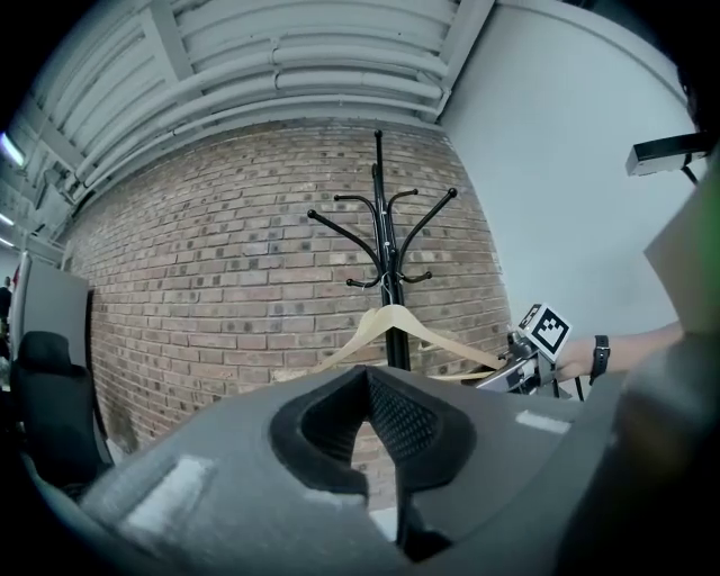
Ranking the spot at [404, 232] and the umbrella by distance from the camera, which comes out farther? The camera can't see the umbrella from here.
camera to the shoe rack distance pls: This image doesn't seem to have a shoe rack in it.
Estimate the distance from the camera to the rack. 16 in.
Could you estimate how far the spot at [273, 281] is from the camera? 22 in.
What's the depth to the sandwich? I can't spot any sandwich.
